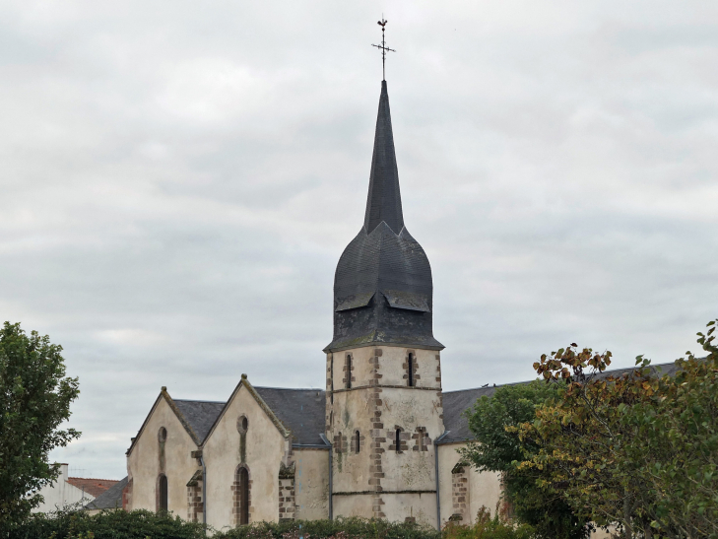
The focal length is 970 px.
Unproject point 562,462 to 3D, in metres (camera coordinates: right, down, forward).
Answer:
(4.61, 4.37, 22.03)

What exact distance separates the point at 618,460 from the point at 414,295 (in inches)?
1023

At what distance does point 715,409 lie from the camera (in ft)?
47.1

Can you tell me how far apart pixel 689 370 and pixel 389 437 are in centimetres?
2644

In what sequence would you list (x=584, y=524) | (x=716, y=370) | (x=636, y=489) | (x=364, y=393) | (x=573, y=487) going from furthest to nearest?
(x=364, y=393) > (x=584, y=524) > (x=573, y=487) > (x=636, y=489) > (x=716, y=370)

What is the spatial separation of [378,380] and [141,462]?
48.4 ft

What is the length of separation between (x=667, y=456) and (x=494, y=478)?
2223 cm

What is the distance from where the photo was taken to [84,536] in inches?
1189

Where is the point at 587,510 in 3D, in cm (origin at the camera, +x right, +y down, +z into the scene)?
(571, 603, 2434)

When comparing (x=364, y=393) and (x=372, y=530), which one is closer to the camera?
(x=372, y=530)

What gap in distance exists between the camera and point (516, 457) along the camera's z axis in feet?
104

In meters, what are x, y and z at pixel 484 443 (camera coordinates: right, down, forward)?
(4.23, 5.89, 32.90)

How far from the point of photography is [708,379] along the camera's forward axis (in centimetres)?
1382

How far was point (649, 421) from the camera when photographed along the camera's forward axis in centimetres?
1395

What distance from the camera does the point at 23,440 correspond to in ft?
95.7

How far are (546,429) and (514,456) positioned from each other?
13.6 metres

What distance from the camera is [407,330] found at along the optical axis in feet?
138

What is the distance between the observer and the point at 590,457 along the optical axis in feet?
67.7

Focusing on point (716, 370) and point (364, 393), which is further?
point (364, 393)

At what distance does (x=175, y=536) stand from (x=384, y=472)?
10.3m

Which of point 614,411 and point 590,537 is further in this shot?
point 590,537

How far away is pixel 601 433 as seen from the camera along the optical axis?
1990 centimetres

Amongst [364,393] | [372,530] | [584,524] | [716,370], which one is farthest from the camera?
[364,393]
